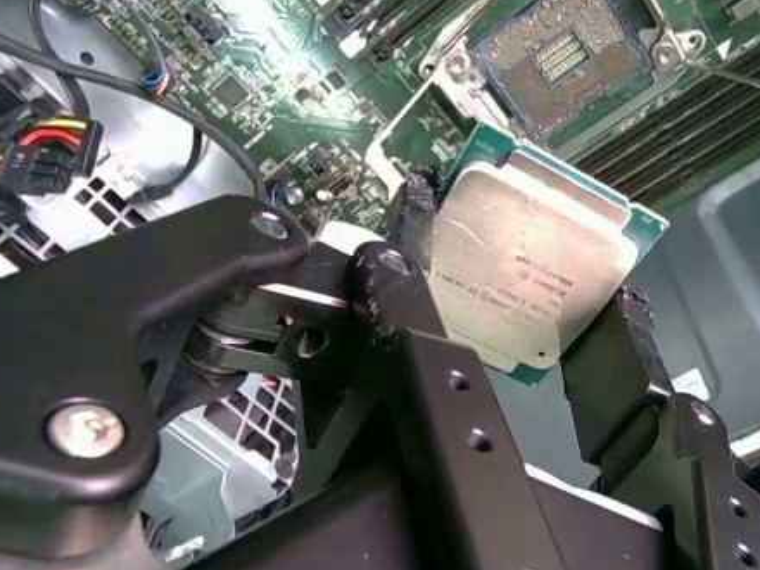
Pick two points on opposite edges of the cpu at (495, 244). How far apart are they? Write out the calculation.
Actual size ≈ 4.2 cm
Edges: (436, 211), (604, 307)
Apparent size = √((604 − 436)² + (307 − 211)²) = 193 px
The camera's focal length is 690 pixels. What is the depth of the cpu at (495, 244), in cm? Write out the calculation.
Depth = focal length × actual size ÷ apparent size = 690 × 4.2 ÷ 193 = 15.0 cm
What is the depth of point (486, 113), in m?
0.29
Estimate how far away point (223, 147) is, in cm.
30.1
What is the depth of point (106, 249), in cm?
8.5
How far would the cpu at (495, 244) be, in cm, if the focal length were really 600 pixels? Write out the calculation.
Depth = focal length × actual size ÷ apparent size = 600 × 4.2 ÷ 193 = 13.1 cm
